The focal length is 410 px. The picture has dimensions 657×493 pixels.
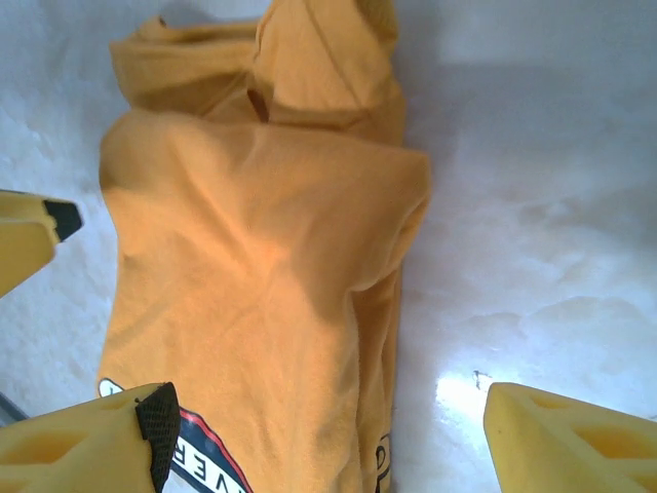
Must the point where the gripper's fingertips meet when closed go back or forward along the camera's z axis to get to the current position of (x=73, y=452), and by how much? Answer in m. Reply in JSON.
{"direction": "back", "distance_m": 0.030}

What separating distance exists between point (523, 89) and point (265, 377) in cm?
13.8

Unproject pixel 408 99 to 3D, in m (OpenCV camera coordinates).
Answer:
(0.031, -0.059, 0.156)

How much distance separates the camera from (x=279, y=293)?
0.427ft

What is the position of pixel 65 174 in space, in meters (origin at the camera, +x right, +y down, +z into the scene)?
(-0.206, -0.060, 0.312)

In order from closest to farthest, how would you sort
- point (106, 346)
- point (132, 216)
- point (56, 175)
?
point (132, 216) < point (106, 346) < point (56, 175)

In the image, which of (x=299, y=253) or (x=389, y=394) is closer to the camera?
(x=299, y=253)

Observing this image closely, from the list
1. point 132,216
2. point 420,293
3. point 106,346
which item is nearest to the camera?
point 420,293

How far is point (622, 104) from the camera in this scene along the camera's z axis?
0.12m

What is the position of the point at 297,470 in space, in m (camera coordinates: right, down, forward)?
(-0.011, 0.074, 0.135)

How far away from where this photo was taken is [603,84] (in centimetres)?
12.3

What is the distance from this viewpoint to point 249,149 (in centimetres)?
14.2

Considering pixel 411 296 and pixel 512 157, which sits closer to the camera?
pixel 512 157

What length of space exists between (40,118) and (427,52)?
320 mm

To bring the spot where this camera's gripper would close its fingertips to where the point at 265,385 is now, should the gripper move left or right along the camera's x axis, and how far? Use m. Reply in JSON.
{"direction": "left", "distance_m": 0.025}

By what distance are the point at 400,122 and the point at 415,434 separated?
132mm

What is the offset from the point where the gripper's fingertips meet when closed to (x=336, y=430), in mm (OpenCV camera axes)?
(2, 22, 35)

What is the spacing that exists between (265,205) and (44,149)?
0.29 m

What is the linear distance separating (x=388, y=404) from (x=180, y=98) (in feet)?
0.58

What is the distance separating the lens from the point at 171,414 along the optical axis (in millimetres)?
92

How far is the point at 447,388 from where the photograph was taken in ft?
0.54

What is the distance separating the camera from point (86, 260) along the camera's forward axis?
31.4cm

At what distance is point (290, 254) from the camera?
0.12 metres

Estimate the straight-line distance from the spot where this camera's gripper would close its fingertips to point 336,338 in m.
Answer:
0.03

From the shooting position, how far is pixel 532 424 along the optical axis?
0.239 ft

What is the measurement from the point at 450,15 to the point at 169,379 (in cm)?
19.3

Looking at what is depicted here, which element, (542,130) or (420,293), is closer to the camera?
(542,130)
